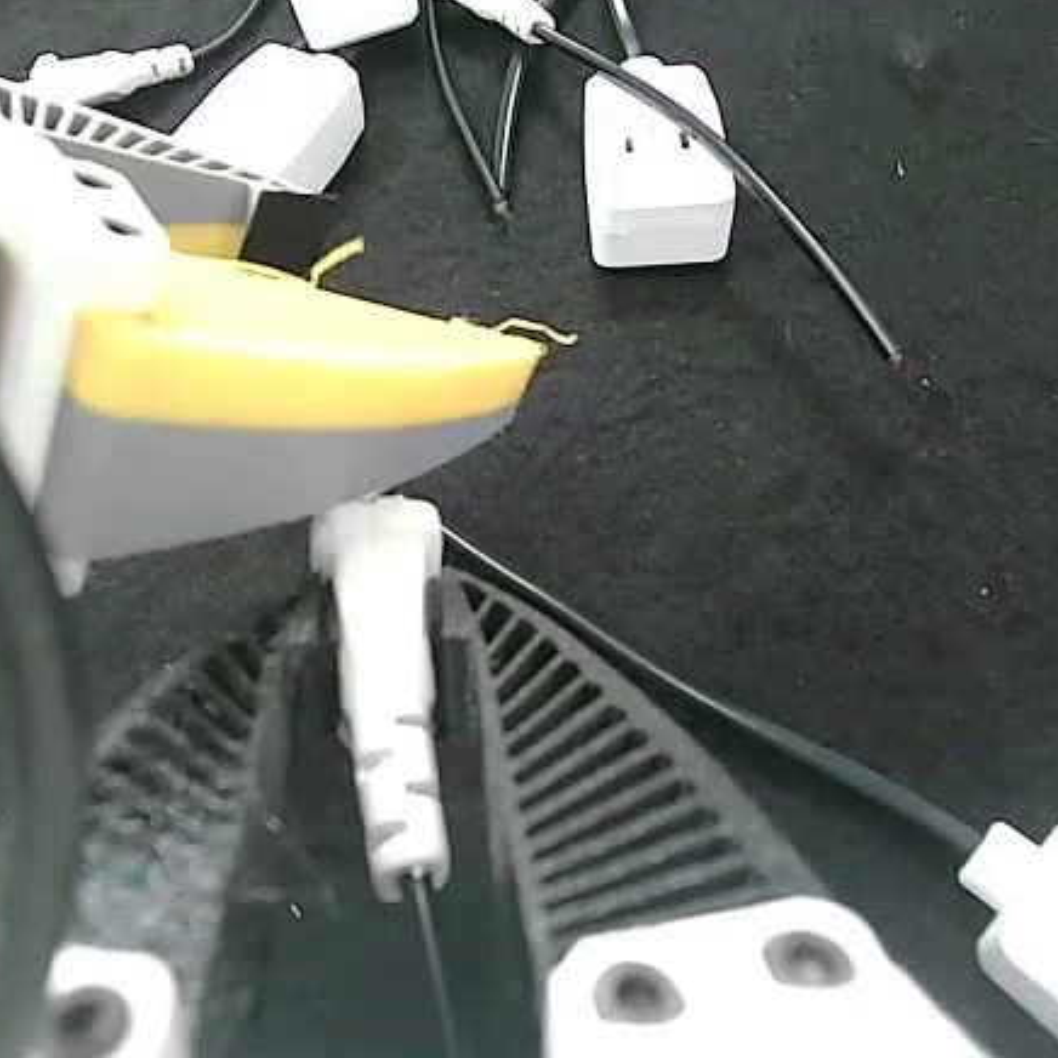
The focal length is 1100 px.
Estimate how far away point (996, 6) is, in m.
0.281
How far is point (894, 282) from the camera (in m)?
0.236
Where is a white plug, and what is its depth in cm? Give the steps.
Pixel: (282, 117)
Endpoints: (218, 85), (357, 138)
Apparent size = √((357 − 218)² + (138 − 85)²) = 149 px
Real size ≈ 3.3 cm
Depth = focal length × real size / apparent size = 1100 × 3.3 / 149 = 24.4 cm
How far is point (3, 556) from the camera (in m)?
0.065
